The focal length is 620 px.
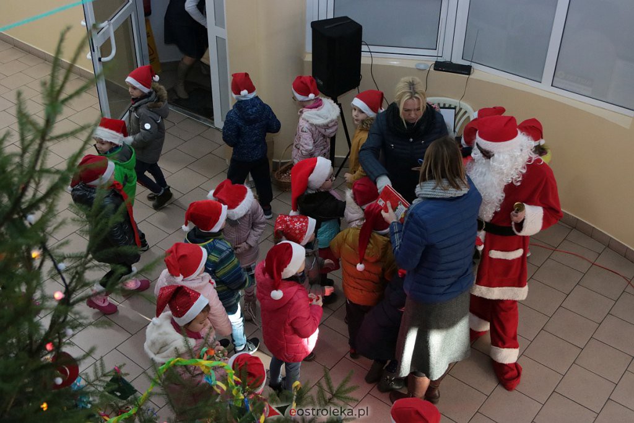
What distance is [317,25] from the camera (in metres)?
4.96

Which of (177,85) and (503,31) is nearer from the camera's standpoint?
(503,31)

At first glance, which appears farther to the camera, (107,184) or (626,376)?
(626,376)

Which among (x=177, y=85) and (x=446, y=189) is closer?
(x=446, y=189)

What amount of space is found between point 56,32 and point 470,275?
20.1 feet

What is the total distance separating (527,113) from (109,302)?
143 inches

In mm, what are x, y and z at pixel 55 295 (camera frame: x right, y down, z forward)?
(-827, 264, 1967)

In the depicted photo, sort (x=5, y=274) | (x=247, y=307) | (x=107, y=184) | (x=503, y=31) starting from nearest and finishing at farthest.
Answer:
(x=5, y=274), (x=107, y=184), (x=247, y=307), (x=503, y=31)

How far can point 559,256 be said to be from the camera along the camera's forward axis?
5.01 m

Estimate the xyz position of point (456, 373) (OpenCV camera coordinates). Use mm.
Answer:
(915, 1064, 4078)

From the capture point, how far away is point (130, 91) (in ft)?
16.4

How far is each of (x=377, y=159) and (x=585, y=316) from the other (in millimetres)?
1916

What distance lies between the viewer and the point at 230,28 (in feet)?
17.7

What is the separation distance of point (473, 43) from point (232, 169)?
2385 millimetres

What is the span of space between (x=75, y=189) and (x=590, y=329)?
3636mm

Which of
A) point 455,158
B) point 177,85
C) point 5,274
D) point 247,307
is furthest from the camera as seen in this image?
point 177,85

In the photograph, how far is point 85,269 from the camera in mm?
1720

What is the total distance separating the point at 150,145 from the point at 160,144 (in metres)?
0.10

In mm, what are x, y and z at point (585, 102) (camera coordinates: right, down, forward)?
(2127, -864, 4930)

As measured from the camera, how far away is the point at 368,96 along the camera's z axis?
4.57m

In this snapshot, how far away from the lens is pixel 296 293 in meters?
3.29

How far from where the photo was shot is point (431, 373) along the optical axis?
351 centimetres

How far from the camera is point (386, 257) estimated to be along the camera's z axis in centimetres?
362
